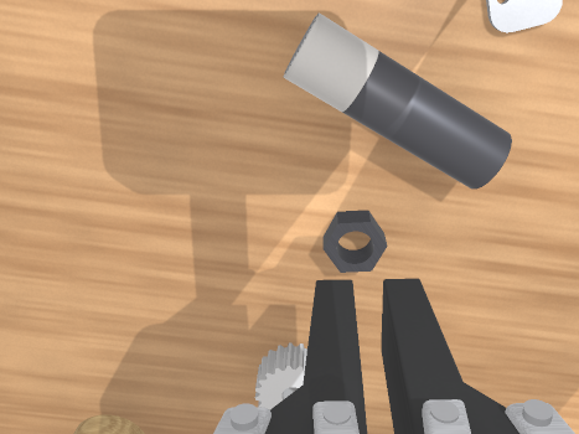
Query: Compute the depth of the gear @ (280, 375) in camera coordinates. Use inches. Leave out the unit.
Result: 8.2
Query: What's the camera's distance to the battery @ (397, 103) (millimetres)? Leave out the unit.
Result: 155
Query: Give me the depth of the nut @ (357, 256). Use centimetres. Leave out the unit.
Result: 19.5
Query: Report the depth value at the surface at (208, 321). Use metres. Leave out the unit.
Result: 0.216
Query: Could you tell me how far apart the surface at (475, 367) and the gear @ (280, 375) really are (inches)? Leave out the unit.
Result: 3.2
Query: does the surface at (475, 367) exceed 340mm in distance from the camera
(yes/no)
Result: no
